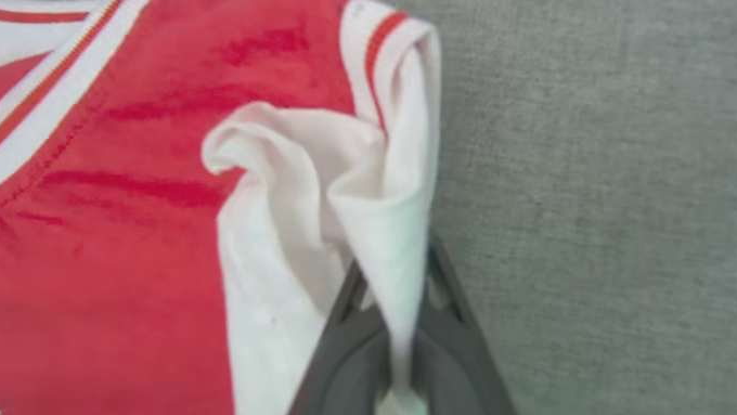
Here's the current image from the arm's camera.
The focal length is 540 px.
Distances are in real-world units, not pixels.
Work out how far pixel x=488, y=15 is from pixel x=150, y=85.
8.6 centimetres
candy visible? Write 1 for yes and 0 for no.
0
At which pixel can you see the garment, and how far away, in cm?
x=136, y=145, 13.6 centimetres
